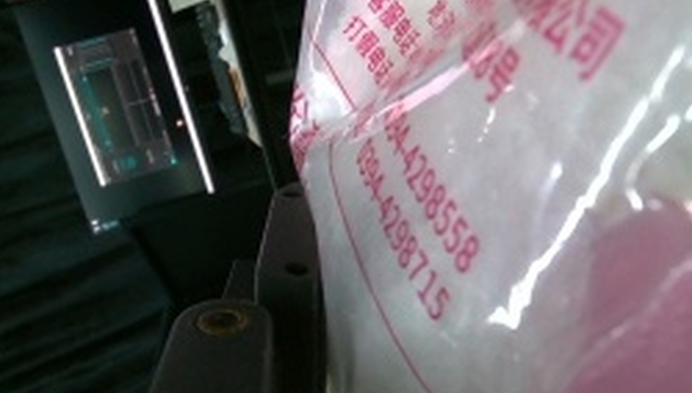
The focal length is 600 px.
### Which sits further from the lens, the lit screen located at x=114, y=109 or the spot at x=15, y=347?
It would be the spot at x=15, y=347.

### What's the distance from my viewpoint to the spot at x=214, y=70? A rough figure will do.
Somewhere near 173 cm.

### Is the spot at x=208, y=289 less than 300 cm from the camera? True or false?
True.

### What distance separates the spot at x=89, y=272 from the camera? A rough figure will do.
About 230 cm.

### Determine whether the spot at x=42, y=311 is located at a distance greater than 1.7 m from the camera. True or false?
True.

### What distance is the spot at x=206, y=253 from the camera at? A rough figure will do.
Maybe 201 cm.

